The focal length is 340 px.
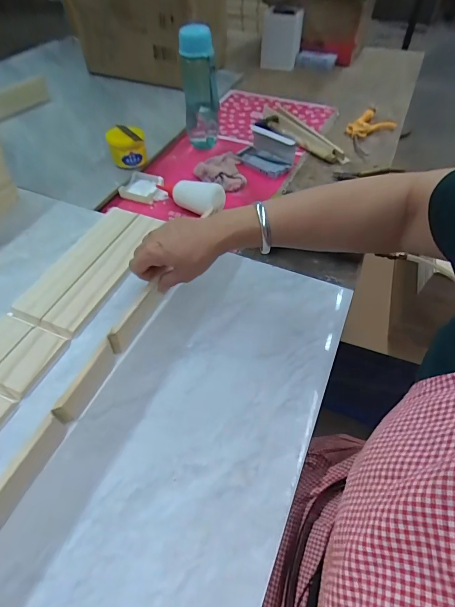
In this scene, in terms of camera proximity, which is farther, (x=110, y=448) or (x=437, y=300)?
(x=437, y=300)

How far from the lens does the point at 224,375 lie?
45.7 centimetres

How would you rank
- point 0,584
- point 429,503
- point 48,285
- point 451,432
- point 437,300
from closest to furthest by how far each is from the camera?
point 429,503 < point 451,432 < point 0,584 < point 48,285 < point 437,300

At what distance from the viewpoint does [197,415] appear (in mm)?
421

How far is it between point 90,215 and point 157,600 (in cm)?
59.0

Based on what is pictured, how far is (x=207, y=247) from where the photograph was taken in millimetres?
409

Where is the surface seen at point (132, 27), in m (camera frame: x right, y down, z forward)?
(-0.252, -0.731, 0.907)

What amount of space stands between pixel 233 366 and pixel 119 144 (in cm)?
54.7

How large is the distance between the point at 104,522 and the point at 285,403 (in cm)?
23.5

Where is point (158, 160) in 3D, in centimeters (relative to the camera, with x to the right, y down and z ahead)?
(-16.3, -34.0, 81.4)

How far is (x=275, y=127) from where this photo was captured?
891 millimetres

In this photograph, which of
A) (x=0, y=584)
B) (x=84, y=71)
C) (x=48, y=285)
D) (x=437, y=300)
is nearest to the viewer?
(x=0, y=584)

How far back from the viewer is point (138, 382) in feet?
1.441

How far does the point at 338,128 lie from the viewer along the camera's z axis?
3.313 feet

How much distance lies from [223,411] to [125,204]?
50.4cm

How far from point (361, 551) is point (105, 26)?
1.215m

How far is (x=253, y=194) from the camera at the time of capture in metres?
0.745

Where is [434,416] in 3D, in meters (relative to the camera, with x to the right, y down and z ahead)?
(0.121, 0.066, 0.201)

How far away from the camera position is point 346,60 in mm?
1581

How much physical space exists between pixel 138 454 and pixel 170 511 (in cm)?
7.1

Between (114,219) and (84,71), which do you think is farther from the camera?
(84,71)

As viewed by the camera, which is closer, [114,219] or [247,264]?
[247,264]

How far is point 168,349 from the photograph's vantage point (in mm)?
468
